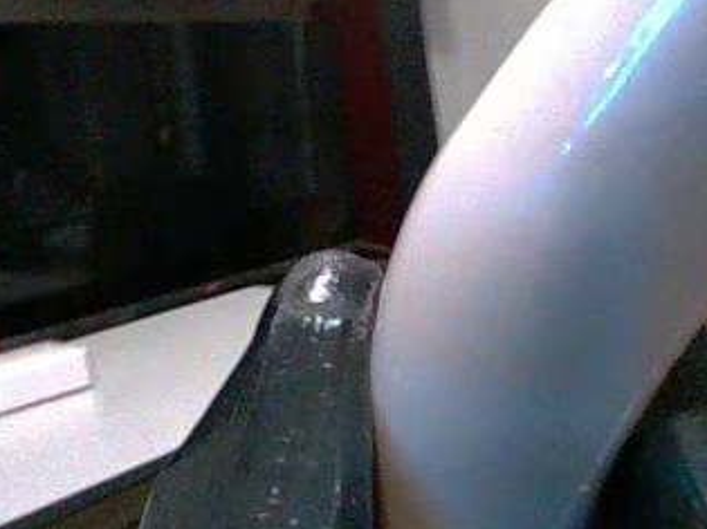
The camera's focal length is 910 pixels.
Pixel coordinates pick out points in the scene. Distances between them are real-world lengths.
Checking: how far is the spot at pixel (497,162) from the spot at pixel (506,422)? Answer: Roughly 1.8 centimetres in a straight line.
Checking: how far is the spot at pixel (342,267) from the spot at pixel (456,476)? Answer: Roughly 2.2 centimetres in a straight line.
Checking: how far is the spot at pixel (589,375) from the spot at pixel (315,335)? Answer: Roughly 2.0 centimetres in a straight line.
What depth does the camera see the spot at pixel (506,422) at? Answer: Maybe 6.2 centimetres.
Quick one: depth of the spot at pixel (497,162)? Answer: It's roughly 6.2 centimetres from the lens.
